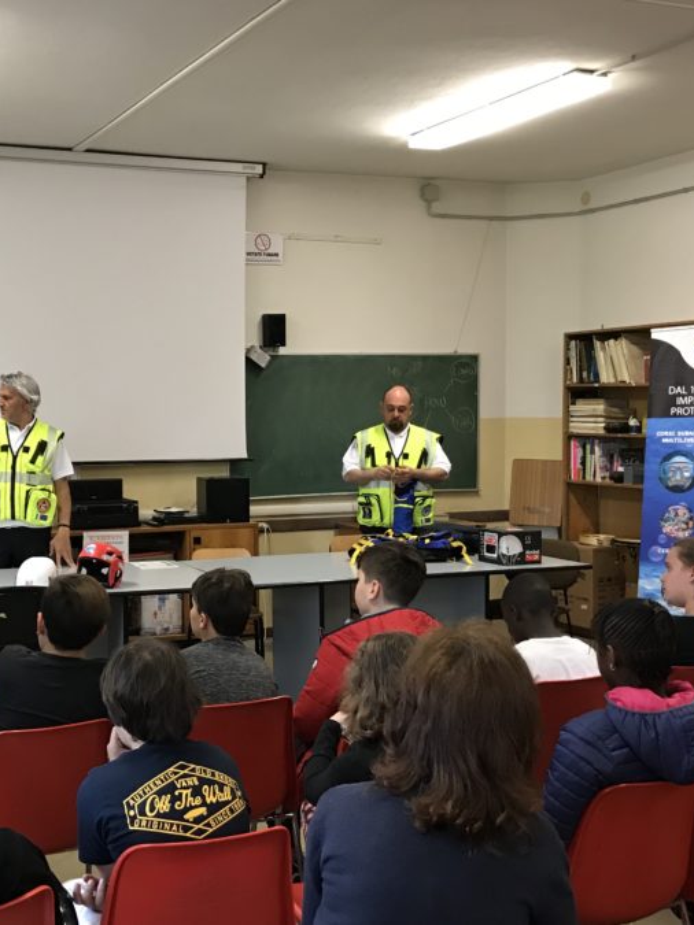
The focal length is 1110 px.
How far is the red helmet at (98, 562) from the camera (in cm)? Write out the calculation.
Endpoints: (76, 564), (124, 564)
Real span ≈ 21.4 cm
Span in the image = 124 - 76 = 48 px
Depth = focal length · real span / span in the image = 1110 · 21.4 / 48 = 494.9 cm
